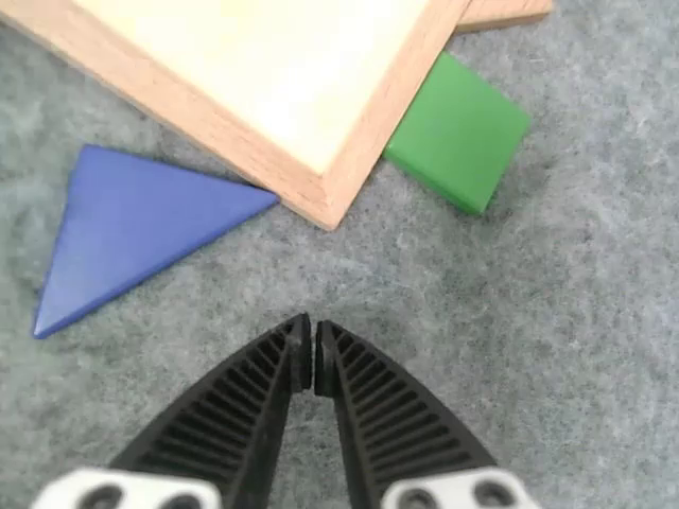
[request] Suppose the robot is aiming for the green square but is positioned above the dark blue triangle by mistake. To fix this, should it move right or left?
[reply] right
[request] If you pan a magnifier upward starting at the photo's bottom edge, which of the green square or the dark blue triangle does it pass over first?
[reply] the dark blue triangle
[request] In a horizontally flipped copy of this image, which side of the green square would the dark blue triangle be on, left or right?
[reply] right
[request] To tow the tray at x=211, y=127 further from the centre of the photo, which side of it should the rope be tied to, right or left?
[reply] left
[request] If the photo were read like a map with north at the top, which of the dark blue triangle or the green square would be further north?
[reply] the green square
